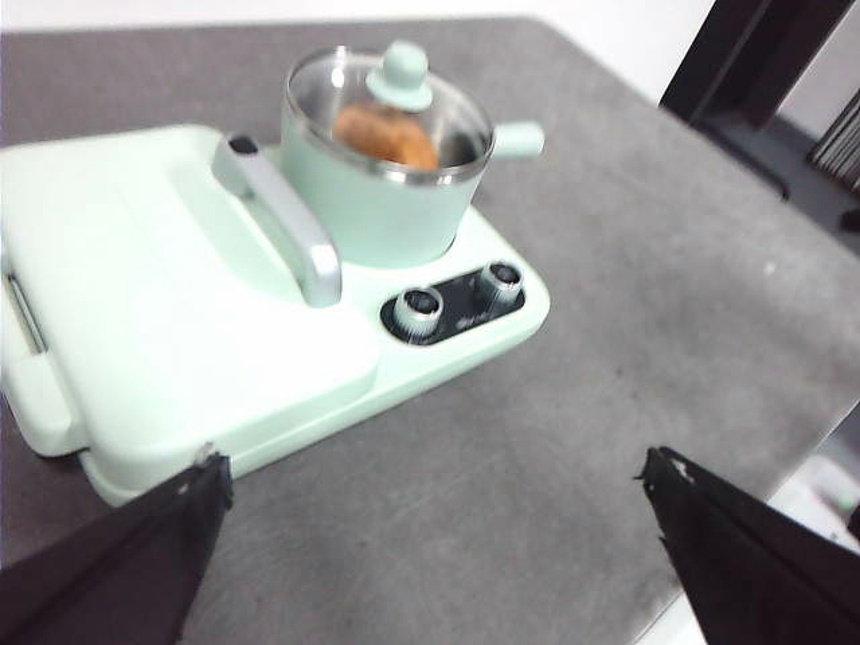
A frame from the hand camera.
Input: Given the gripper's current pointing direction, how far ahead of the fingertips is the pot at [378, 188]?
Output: 31.3 cm from the fingertips.
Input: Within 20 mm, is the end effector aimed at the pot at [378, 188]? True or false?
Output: false
